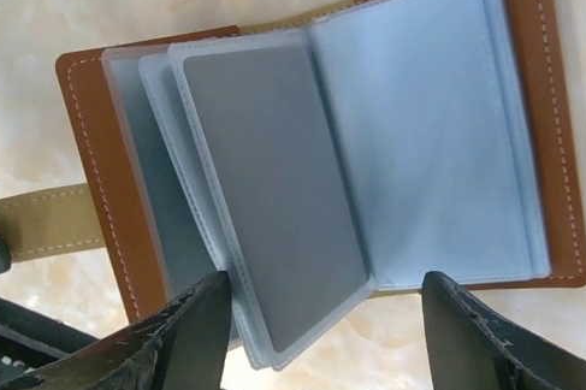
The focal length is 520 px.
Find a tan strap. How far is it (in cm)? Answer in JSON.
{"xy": [45, 220], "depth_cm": 15.7}
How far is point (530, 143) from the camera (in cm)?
15.7
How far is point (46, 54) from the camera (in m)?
0.220
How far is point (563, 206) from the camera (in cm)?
16.1
